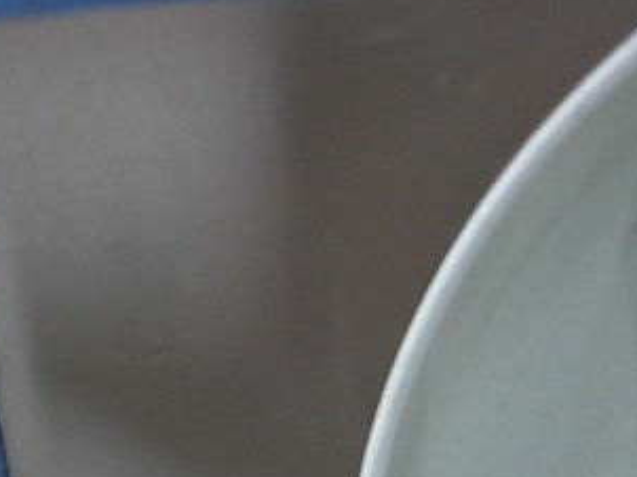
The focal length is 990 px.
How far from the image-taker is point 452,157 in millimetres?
160

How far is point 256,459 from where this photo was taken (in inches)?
6.65

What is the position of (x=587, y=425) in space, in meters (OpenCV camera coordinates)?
(0.044, 0.030, 0.160)

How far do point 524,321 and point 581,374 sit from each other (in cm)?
1.5

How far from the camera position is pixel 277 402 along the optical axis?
16.7 cm

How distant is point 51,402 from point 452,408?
6.7cm

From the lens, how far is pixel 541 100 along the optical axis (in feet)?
0.522

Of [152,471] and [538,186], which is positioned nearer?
[538,186]

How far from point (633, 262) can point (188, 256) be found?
0.070m

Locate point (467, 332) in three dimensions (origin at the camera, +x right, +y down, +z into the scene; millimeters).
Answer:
(22, 14, 146)

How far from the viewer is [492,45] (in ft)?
0.513

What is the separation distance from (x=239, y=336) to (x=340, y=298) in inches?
0.71

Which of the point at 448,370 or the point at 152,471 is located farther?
the point at 152,471

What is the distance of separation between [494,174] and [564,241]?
0.018m

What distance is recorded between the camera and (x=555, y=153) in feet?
0.465

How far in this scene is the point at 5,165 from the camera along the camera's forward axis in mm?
154

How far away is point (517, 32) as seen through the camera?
0.156 m

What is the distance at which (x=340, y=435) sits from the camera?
0.555 ft

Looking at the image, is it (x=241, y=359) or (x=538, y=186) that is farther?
(x=241, y=359)

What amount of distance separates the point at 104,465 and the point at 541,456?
0.074 meters

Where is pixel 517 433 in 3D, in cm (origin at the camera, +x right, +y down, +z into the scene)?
(3.2, 3.1, 15.6)
